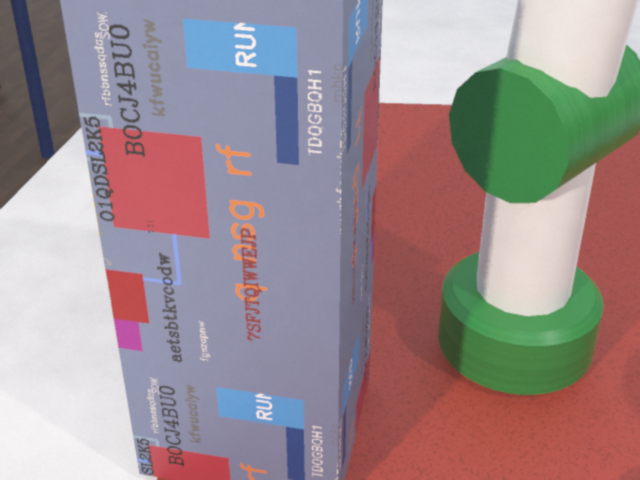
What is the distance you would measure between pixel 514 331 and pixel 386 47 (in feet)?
1.25

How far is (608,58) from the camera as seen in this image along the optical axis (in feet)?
1.06

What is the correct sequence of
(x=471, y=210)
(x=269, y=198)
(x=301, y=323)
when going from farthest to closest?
(x=471, y=210) > (x=301, y=323) > (x=269, y=198)

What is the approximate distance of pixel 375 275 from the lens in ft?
1.53

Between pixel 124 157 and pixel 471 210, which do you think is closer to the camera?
pixel 124 157

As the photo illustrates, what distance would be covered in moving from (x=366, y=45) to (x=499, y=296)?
0.14 metres

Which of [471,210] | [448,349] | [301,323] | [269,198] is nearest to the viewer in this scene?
[269,198]

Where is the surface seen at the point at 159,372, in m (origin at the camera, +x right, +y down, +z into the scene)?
(-0.056, 0.046, 0.326)

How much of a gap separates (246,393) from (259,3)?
0.14 m

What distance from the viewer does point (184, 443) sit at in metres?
0.34

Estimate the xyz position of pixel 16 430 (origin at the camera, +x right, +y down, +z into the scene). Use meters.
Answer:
(-0.125, 0.079, 0.385)

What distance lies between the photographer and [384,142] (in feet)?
1.91

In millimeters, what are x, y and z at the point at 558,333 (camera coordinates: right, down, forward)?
(97, 38, 378)

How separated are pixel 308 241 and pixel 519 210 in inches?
4.45

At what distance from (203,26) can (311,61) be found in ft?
0.10

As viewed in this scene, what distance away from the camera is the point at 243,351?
312mm

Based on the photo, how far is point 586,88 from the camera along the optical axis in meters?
0.33

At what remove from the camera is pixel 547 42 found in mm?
319

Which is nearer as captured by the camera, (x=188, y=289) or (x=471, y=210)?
(x=188, y=289)

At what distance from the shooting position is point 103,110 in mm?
270

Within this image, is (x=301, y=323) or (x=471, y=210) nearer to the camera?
(x=301, y=323)

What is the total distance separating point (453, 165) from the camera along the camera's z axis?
1.827 ft

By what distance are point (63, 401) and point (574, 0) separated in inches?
10.26
